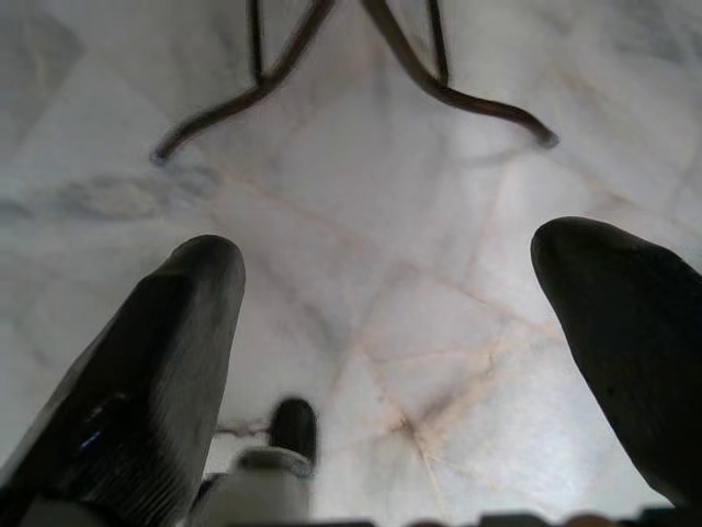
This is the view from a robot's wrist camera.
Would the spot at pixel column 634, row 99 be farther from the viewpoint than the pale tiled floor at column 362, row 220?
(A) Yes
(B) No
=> A
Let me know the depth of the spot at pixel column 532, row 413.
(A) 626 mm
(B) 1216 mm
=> A
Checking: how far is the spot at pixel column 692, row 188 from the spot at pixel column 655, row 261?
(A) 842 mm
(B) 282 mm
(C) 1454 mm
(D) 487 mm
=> A
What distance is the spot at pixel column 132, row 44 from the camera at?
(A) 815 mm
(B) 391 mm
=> A
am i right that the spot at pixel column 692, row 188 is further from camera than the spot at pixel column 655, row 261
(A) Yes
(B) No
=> A
